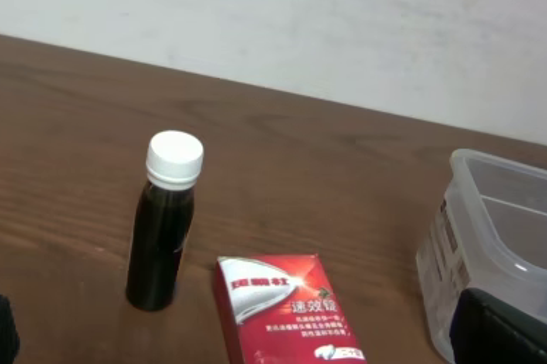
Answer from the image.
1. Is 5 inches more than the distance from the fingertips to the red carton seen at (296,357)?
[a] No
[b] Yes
a
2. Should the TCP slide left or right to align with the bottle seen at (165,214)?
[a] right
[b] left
b
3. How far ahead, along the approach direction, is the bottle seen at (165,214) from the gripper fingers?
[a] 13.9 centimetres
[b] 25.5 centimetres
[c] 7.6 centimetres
a
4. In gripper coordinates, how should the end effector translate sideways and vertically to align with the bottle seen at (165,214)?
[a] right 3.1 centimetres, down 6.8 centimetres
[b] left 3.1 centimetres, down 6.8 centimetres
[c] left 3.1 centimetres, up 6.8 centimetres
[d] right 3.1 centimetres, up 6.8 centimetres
b
